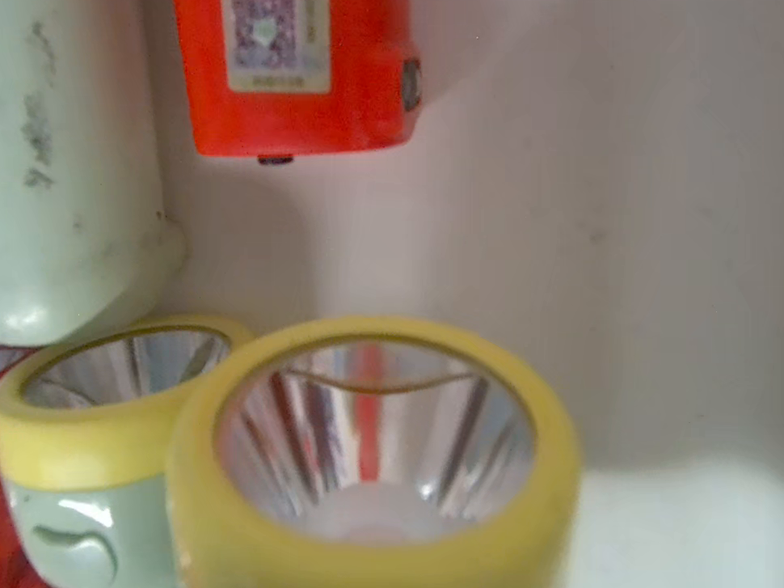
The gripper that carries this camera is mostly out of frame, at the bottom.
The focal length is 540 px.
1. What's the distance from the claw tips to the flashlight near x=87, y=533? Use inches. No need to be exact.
2 in away.
